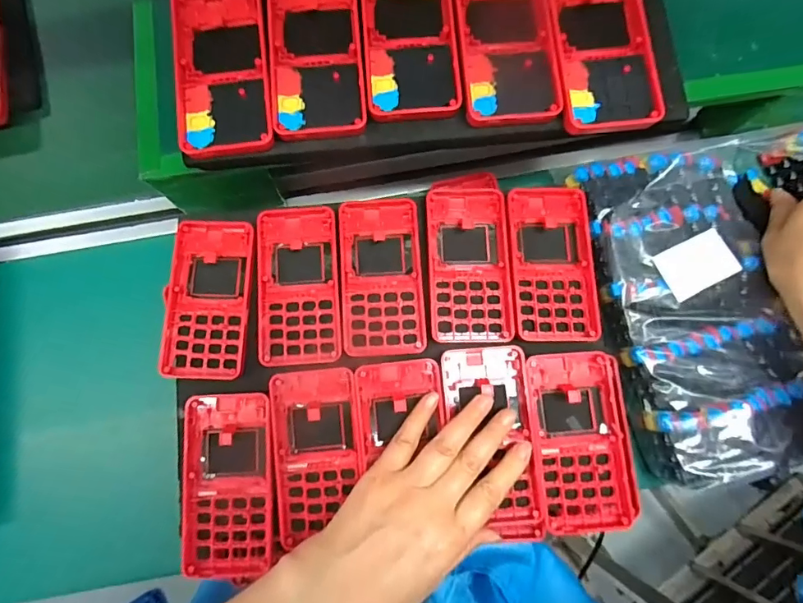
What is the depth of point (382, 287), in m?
0.354
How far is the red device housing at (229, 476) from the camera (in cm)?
33.2
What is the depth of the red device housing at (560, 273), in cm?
36.1
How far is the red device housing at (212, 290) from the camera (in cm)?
36.2
